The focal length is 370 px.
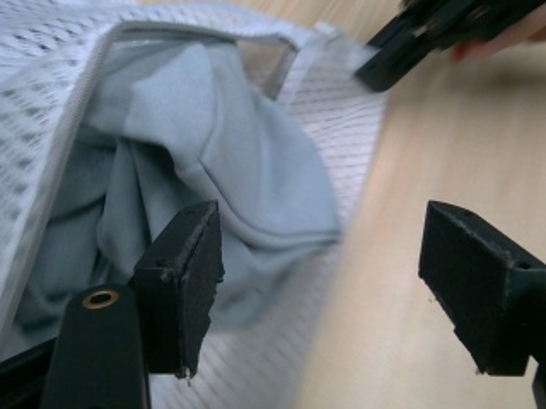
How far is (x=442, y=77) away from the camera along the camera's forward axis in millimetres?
266

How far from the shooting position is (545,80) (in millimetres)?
277

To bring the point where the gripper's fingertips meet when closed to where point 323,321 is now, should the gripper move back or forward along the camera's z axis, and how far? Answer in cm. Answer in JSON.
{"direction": "forward", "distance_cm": 5.9}

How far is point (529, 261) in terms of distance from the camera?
2.68 inches

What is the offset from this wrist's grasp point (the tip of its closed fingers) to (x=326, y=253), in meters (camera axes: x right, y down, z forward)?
(0.013, 0.017, 0.076)

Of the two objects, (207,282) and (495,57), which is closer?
(207,282)

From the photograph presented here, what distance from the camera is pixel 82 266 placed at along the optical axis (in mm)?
152

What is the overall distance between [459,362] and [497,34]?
0.589 ft

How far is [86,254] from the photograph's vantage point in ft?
0.50

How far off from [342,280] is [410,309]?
3.6 cm

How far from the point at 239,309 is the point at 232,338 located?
0.042 feet

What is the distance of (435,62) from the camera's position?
27.4 centimetres

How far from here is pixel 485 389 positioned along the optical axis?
16.3 cm

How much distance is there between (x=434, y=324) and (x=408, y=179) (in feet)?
0.28

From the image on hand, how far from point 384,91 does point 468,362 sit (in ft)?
0.52

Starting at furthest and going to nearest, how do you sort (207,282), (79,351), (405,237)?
(405,237) > (207,282) > (79,351)

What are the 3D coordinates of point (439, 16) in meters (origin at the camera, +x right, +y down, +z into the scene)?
(0.092, -0.105, 0.200)

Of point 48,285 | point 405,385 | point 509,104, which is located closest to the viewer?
point 48,285

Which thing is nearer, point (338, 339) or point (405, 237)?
point (338, 339)

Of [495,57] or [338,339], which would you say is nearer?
[338,339]

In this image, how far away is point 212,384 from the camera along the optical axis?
6.11 inches

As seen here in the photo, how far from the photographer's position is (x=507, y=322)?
69 millimetres

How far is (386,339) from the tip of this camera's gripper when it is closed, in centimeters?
8.9

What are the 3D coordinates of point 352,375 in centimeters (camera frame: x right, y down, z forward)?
(3.5, 7.6, 16.1)

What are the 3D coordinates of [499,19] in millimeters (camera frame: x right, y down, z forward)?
(126, -103, 199)

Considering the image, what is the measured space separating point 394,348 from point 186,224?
0.13 m

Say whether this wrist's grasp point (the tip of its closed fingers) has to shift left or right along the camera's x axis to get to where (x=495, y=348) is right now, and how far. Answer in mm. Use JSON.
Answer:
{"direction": "right", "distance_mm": 29}
